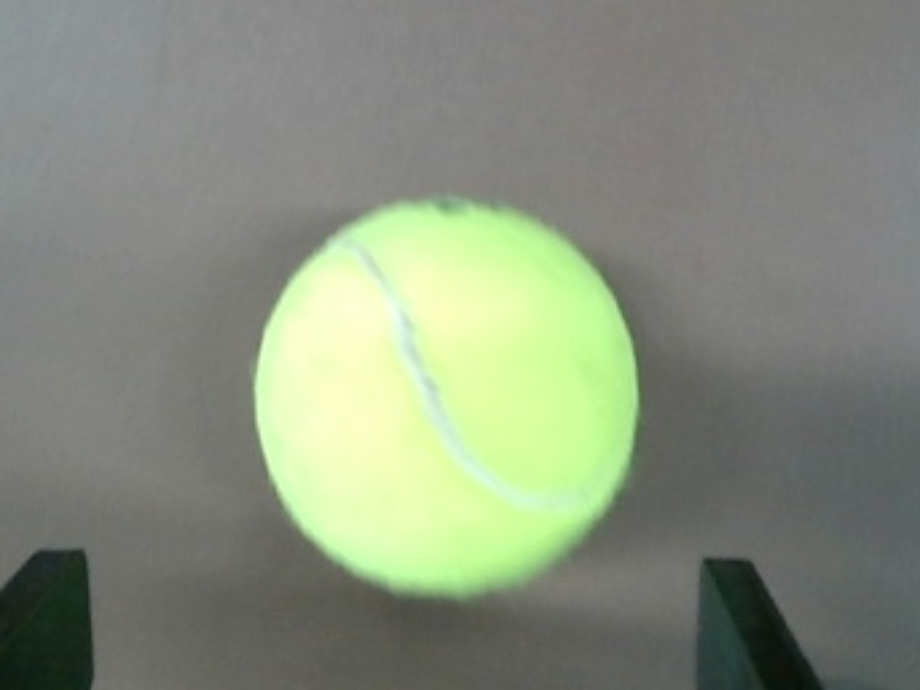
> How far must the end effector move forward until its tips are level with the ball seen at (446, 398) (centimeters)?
Roughly 1.0 centimeters ahead of the tips.
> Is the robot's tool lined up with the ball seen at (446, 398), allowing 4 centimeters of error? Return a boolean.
true
